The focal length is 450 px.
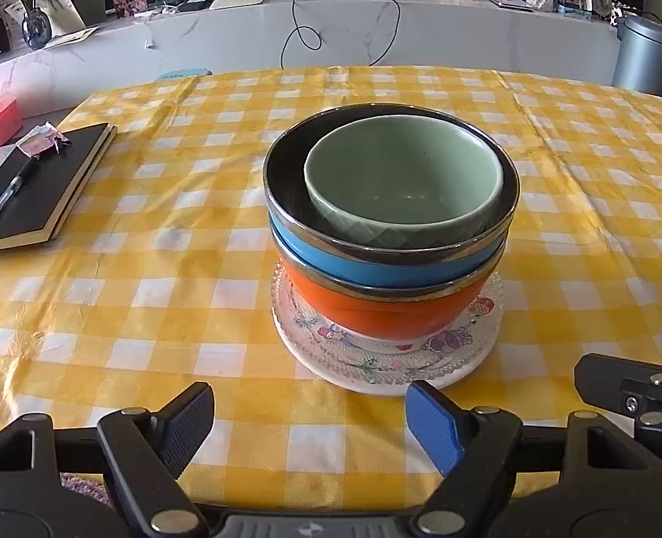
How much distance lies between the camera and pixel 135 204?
1.278 feet

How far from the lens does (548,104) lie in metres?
0.526

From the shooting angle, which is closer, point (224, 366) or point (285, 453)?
point (285, 453)

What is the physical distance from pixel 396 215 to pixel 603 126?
1.413ft

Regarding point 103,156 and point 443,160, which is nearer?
point 443,160

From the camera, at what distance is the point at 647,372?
0.448 feet

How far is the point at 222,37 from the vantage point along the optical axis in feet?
4.787

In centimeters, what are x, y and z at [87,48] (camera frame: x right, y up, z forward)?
(-94.3, 87.8, 144.6)

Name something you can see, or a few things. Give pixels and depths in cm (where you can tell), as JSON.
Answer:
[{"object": "patterned glass plate", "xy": [350, 362]}, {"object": "black notebook", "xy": [34, 193], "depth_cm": 37.7}, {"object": "pen", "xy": [2, 198], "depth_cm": 36.5}, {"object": "green bowl", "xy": [404, 168], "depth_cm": 24.9}, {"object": "blue bowl", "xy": [368, 269], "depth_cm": 20.3}, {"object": "orange bowl", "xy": [368, 310], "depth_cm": 22.1}]

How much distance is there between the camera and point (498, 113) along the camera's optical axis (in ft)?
1.643

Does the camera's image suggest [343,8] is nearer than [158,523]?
No

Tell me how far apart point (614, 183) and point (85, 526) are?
49.7 centimetres

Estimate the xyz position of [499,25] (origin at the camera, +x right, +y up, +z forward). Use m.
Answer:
(0.623, 0.889, 1.408)

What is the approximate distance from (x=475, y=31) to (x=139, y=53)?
1247mm

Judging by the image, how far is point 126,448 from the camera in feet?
0.256

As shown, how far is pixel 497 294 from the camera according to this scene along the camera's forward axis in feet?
0.951

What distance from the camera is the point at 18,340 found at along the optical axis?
0.918 feet

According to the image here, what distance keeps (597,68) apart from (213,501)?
1.940 metres
